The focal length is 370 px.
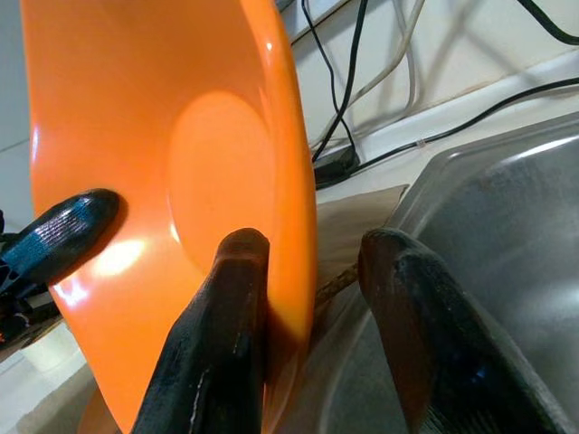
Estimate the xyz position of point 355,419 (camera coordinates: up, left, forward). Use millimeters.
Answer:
(-122, -41, 210)

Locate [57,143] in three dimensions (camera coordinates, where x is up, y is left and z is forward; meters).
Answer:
(0.038, 0.127, 0.203)

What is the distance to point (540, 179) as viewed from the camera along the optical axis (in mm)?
311

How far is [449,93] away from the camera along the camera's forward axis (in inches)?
17.14

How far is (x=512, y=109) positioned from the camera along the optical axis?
1.271 ft

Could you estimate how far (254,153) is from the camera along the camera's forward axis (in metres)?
0.147

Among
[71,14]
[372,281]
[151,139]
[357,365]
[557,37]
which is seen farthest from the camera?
[557,37]

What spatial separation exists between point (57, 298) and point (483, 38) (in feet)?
1.481

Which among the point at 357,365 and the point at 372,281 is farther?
the point at 357,365

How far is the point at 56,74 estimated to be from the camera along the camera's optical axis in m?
0.186

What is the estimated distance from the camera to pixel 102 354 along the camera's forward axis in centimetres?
19.8

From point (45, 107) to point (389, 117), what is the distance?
1.362 ft

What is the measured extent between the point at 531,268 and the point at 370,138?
26.9 cm

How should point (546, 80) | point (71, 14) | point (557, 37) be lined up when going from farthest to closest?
1. point (546, 80)
2. point (557, 37)
3. point (71, 14)

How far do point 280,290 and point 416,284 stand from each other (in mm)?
26

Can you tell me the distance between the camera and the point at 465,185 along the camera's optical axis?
327 mm

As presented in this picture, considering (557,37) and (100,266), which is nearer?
(100,266)

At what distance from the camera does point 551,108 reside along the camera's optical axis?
13.68 inches

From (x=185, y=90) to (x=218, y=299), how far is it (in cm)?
13.7

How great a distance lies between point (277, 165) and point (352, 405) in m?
0.194

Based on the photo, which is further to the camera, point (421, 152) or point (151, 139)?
point (421, 152)

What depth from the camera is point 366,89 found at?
44.0cm

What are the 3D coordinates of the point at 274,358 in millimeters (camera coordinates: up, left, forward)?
(-30, 2, 72)
